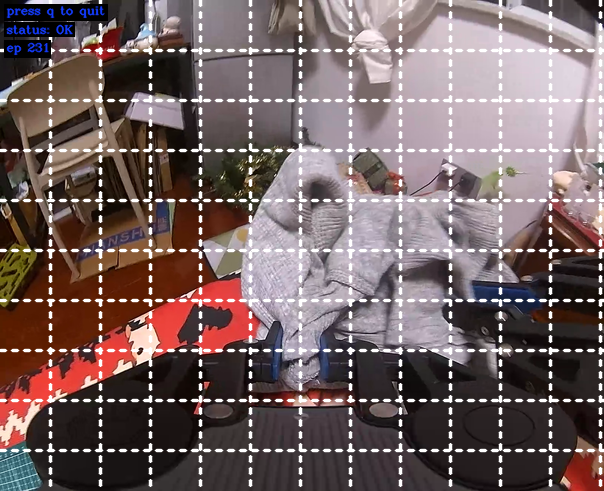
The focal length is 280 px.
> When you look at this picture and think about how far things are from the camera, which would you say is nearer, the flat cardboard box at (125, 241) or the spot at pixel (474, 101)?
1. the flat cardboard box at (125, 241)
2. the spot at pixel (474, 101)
2. the spot at pixel (474, 101)
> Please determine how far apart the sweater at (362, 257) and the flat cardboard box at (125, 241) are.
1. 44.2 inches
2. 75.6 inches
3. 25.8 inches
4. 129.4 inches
1. 44.2 inches
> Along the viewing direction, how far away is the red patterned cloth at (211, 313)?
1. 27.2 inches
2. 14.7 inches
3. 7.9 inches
3. 7.9 inches
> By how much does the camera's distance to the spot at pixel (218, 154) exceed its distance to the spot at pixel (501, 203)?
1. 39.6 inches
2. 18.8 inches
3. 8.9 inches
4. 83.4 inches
2. 18.8 inches
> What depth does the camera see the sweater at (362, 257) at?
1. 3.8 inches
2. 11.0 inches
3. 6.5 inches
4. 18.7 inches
3. 6.5 inches
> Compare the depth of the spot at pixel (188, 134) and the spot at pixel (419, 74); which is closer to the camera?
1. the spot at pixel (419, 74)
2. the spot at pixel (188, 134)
1. the spot at pixel (419, 74)
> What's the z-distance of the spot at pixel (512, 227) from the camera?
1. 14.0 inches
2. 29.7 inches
2. 29.7 inches
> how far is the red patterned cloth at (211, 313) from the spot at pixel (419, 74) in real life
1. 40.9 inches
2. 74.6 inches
1. 40.9 inches
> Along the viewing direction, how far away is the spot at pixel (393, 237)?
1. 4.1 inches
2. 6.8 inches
2. 6.8 inches
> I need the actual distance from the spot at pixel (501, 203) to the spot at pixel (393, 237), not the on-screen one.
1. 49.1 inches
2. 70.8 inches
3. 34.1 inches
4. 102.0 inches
3. 34.1 inches
